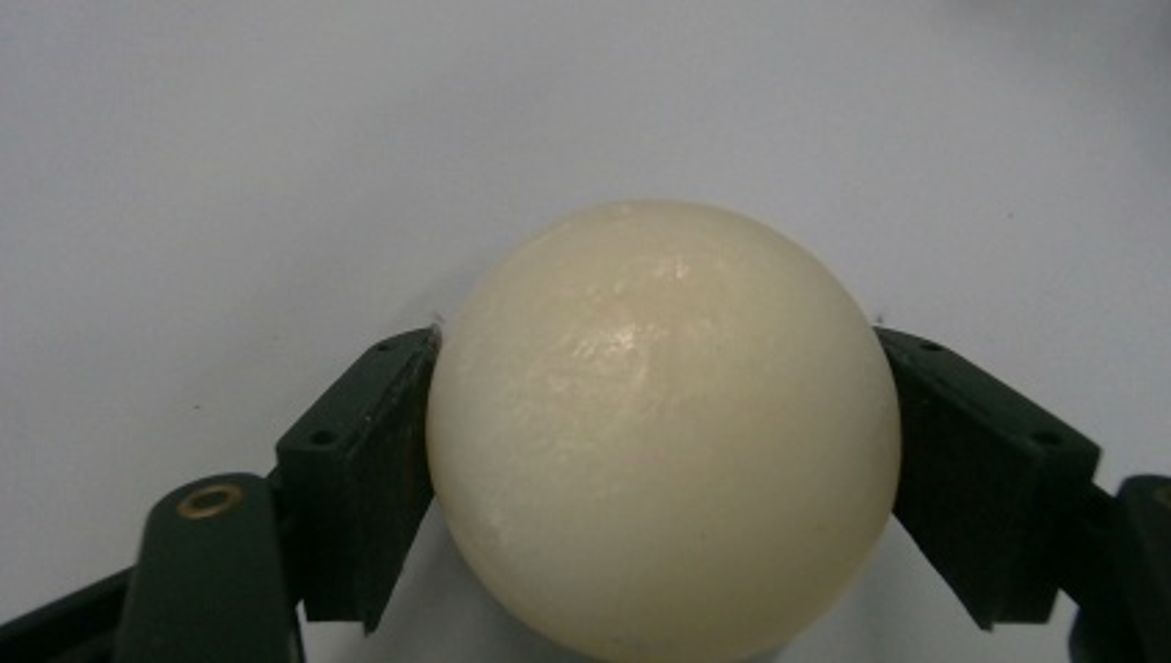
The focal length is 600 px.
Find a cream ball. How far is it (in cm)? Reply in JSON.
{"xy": [664, 407], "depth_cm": 7.1}
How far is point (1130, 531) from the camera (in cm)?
5.8
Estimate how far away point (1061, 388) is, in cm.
11.8
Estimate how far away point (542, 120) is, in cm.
13.9
